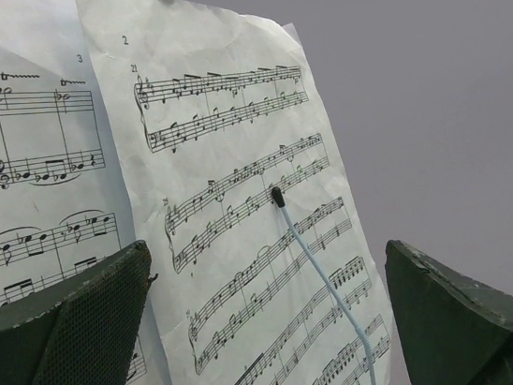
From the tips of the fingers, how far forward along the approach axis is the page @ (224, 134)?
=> 8.7 cm.
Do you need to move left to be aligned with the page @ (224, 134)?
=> Yes.
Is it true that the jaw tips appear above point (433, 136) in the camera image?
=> No.
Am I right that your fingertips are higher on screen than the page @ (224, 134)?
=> No.
